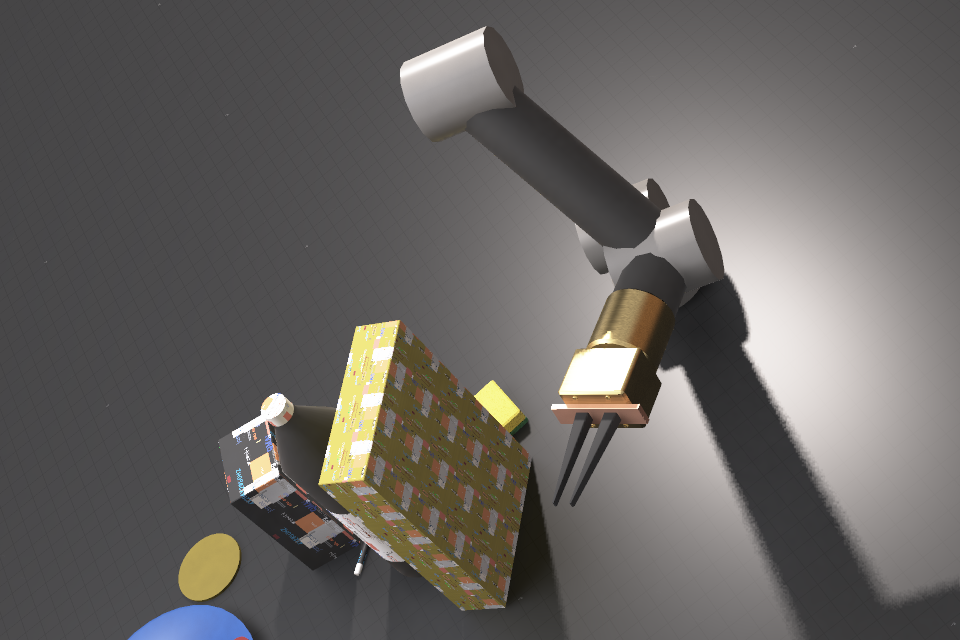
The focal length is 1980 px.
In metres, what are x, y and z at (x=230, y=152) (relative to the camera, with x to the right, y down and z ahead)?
(-0.354, -0.237, 2.803)

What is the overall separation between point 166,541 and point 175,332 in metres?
0.33

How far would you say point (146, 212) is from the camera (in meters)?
2.82

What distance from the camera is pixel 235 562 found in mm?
2360

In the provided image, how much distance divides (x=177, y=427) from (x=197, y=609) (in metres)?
0.30

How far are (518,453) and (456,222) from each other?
408mm

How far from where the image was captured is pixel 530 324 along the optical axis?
233.9 centimetres

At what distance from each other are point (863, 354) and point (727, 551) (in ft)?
0.84

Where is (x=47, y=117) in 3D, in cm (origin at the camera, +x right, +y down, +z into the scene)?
(-67.3, -31.5, 307.9)

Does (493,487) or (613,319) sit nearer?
(613,319)

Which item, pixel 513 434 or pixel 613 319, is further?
pixel 513 434

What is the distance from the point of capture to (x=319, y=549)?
2.27 metres

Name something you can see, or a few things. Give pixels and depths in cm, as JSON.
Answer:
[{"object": "coaster", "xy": [209, 567], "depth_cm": 237.7}]

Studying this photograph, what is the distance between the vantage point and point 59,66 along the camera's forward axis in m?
3.14

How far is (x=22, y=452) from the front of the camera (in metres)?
2.67

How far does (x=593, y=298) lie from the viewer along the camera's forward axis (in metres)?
2.31

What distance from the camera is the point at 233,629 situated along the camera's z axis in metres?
2.29

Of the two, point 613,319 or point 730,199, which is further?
point 730,199
